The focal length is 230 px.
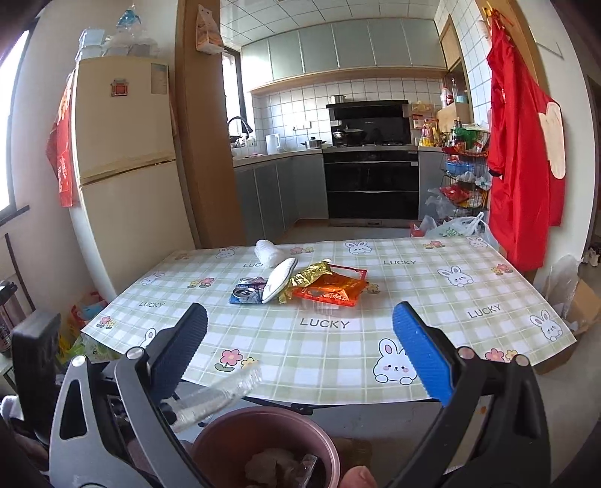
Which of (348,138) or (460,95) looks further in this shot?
(348,138)

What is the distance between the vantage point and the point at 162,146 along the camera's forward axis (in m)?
0.81

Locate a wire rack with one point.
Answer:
(462, 176)

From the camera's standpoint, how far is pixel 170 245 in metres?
0.90

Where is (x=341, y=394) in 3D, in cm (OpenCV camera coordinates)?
(5.8, 21.9, 27.4)

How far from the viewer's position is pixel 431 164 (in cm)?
175.8

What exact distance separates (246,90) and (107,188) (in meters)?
2.38

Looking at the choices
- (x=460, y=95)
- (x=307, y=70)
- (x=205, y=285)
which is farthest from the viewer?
(x=307, y=70)

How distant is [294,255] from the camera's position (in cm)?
73.1

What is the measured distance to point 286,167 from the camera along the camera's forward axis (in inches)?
82.77

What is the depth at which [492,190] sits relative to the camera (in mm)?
798

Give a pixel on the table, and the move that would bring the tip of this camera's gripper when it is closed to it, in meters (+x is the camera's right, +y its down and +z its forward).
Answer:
[338, 338], offset (0.066, 0.138, 0.255)

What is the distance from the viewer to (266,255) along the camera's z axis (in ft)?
2.16

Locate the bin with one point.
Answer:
(263, 443)

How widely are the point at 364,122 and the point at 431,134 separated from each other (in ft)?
2.55

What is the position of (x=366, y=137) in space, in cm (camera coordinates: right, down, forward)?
(71.0, -111.3, 226.3)

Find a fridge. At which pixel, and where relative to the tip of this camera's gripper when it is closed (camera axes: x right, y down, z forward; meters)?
(124, 169), offset (-0.662, -0.304, 0.518)

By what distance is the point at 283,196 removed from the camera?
2.07 meters

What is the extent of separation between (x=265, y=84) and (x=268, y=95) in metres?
0.36

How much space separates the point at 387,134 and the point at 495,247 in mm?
1708

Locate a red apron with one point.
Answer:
(522, 150)

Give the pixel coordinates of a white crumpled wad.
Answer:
(268, 251)

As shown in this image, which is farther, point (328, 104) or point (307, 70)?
point (328, 104)
